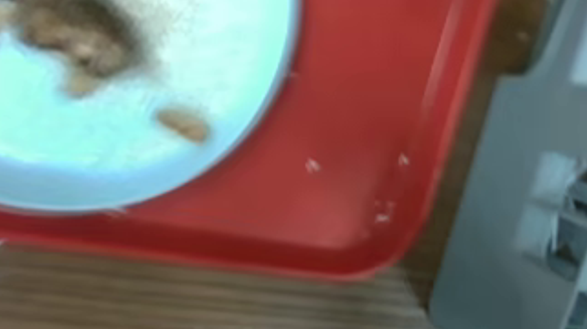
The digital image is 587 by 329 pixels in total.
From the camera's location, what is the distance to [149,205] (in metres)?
0.30

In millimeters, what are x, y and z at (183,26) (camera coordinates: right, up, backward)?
(-48, 62, -279)

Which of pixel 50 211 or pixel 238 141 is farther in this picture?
pixel 238 141

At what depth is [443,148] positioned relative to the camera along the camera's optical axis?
333mm

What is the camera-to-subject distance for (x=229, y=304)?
1.076 ft

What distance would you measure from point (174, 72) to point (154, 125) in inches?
1.02

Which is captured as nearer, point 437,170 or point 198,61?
point 198,61

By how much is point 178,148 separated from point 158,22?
0.186 feet

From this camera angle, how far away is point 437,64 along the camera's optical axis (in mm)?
333

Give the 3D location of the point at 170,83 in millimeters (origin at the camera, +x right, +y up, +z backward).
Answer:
(-55, 37, -284)

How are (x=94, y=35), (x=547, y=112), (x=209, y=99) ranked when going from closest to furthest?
(x=94, y=35)
(x=209, y=99)
(x=547, y=112)

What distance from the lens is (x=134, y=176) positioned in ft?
0.92

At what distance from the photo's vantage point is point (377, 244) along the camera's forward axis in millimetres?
342

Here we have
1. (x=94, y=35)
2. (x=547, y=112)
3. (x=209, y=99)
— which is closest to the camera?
(x=94, y=35)

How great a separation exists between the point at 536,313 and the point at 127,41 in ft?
0.79

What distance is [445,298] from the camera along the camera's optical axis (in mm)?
360

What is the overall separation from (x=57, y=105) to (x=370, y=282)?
19.4 cm

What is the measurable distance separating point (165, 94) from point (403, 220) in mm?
150

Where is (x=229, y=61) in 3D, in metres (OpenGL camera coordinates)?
(-0.029, 0.048, -0.287)

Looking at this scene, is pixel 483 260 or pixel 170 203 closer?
pixel 170 203

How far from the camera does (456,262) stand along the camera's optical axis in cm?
35.8

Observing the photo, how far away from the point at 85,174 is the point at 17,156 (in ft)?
0.09

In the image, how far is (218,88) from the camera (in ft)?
0.94
